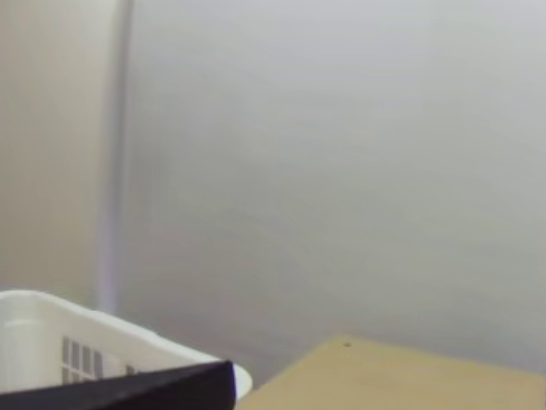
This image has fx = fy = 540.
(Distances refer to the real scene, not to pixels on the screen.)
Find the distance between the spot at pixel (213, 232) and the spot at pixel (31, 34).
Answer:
547mm or so.
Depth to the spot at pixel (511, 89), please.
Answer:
Estimated at 552mm.
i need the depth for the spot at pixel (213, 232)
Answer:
Around 759mm.
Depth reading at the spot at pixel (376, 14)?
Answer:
Estimated at 620mm.
